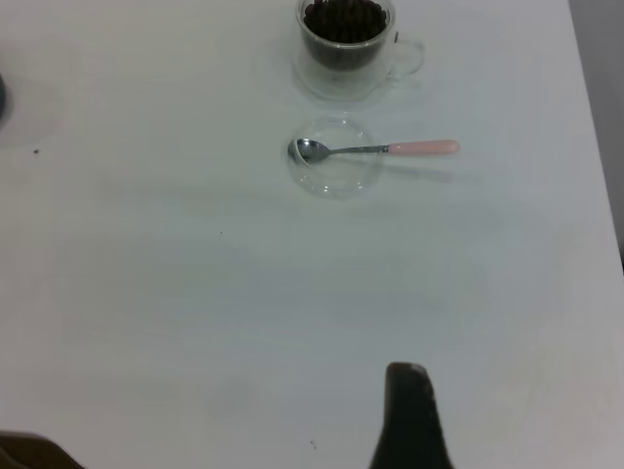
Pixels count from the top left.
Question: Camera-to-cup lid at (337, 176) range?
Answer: 54.6 centimetres

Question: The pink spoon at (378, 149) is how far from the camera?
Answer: 56.1 centimetres

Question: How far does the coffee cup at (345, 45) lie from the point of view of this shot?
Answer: 53.6 centimetres

